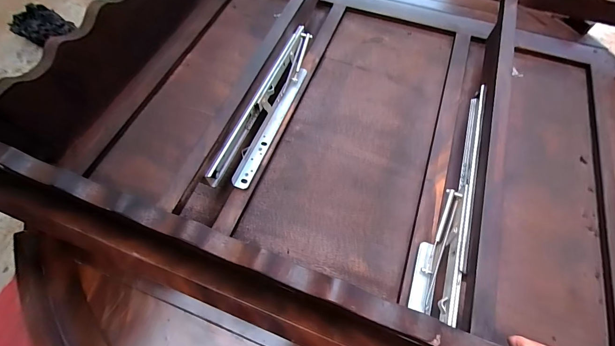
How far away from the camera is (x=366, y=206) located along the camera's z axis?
2.033 feet

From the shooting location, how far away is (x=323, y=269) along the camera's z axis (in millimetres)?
564

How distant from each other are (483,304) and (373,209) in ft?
0.840

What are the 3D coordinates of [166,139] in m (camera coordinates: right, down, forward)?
(-0.308, -0.074, 0.641)

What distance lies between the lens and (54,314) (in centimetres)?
48.4

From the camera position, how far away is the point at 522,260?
58.2cm

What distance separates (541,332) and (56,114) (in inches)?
38.96

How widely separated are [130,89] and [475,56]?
35.89 inches

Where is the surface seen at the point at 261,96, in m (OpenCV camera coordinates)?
(-0.098, -0.162, 0.625)

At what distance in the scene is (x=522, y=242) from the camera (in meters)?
0.595

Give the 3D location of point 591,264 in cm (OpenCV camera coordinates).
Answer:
(54.5, 17.5, 57.4)

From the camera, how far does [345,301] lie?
375 millimetres

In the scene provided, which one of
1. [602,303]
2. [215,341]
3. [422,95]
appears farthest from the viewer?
[422,95]

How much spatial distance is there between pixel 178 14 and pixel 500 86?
83.5cm

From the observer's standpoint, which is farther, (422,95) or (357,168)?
(422,95)

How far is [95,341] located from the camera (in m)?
0.477

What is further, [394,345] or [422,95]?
[422,95]

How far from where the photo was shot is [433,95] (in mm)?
742

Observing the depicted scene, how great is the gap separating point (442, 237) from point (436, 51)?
553 millimetres

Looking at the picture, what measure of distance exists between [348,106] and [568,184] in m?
0.516

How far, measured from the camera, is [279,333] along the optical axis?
1.165 ft

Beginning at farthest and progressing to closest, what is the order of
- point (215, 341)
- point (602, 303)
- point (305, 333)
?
point (602, 303), point (215, 341), point (305, 333)

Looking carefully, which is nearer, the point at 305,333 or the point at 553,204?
the point at 305,333
